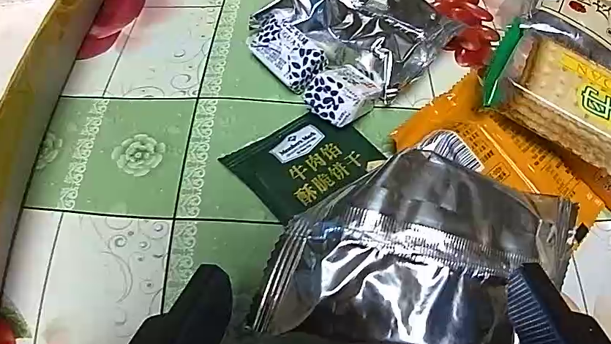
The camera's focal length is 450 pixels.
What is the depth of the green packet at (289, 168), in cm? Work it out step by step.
Physical size: about 4.6 cm
Opposite edges: (252, 192), (353, 128)
Apparent size = sqrt((353 - 252)^2 + (192 - 128)^2) = 120 px
Distance = focal length * physical size / apparent size = 450 * 4.6 / 120 = 17.2 cm
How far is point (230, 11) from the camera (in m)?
0.222
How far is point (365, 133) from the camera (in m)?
0.188
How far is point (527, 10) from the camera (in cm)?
23.9
